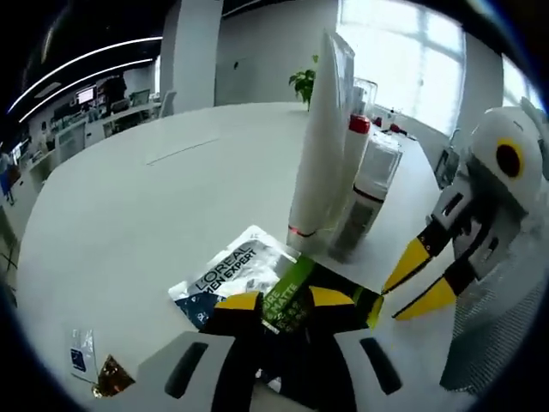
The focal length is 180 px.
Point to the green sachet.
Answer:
(302, 296)

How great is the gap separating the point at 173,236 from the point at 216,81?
12.746ft

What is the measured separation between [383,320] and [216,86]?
401.3 centimetres

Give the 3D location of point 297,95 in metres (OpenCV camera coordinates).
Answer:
(0.104, -0.610, 0.868)

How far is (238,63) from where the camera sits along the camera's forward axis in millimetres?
2470

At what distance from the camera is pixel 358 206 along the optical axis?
0.134 m

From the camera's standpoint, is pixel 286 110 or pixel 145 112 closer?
pixel 286 110

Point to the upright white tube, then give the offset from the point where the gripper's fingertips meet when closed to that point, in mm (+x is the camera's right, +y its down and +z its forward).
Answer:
(324, 137), offset (31, -93, -20)

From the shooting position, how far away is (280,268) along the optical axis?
162mm

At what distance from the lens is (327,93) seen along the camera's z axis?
0.280 feet

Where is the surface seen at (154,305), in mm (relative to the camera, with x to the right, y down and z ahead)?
(-109, 87, 115)

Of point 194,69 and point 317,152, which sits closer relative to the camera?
point 317,152

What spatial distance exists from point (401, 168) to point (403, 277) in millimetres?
455

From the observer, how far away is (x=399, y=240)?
206 mm

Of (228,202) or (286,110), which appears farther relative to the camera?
(286,110)

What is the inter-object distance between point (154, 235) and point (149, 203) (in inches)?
2.76

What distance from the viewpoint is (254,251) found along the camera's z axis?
0.176 meters

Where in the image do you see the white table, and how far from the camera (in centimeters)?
(137,215), 19.6 centimeters

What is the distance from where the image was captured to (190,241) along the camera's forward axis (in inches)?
7.02

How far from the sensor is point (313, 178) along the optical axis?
125 millimetres
